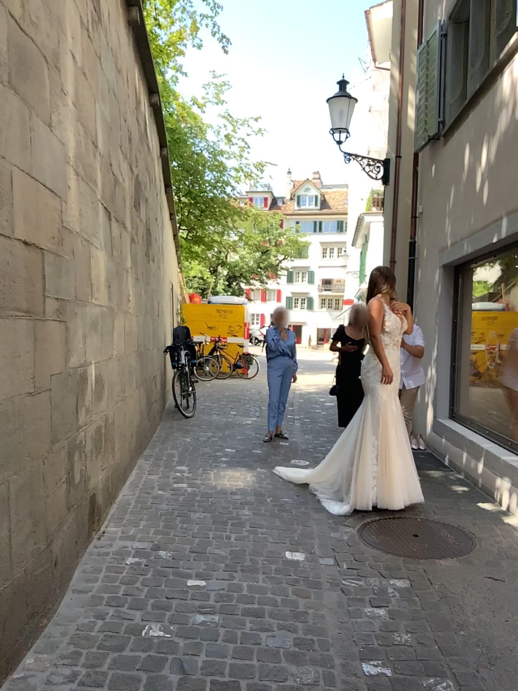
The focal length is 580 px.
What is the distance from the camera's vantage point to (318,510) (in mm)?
4180

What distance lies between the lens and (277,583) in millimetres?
2941

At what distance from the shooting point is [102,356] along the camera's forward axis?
3744 mm

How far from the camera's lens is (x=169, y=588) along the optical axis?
2.79 m

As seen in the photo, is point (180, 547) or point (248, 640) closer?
point (248, 640)

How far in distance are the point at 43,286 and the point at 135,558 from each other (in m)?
1.55

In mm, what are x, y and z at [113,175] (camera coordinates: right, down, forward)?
(-1080, -1236, 4266)

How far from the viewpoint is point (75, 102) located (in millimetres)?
3102

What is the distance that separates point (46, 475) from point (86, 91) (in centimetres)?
221

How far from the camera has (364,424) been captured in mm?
4402

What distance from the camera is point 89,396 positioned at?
11.0 feet

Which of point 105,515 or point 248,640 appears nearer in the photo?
point 248,640

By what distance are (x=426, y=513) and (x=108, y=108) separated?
3.65m

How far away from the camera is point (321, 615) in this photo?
2648 millimetres

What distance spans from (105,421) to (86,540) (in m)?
0.83

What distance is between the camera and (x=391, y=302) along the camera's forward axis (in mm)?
4215

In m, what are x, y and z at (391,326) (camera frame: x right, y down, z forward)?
(0.95, -0.12, 4.18)

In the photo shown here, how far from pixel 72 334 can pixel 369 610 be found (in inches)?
77.7

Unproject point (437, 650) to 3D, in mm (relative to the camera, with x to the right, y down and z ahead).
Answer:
(726, 1259, 2379)

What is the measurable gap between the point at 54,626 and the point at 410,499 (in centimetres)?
257

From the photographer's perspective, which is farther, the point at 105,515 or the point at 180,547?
the point at 105,515

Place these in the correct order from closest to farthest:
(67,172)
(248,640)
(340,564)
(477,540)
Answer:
(248,640)
(67,172)
(340,564)
(477,540)

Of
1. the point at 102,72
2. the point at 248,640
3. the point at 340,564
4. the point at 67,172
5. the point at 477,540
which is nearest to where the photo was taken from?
the point at 248,640
